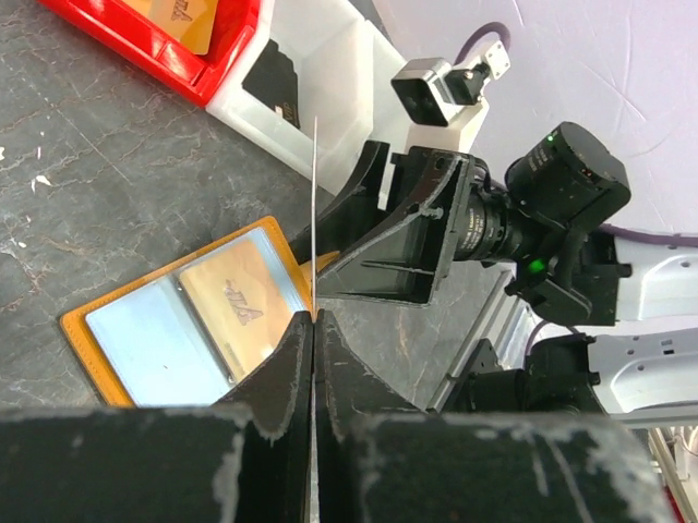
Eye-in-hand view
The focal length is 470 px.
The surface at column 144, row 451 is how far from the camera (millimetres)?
Roughly 31 mm from the viewpoint.
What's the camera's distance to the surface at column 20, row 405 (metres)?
It's roughly 0.223 m from the lens.
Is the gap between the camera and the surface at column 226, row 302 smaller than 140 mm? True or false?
False
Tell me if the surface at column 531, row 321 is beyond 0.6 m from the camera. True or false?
True
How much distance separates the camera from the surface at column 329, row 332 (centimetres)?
It's roughly 12.1 cm from the lens.
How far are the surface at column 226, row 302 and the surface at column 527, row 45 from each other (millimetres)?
Close to 583 mm.
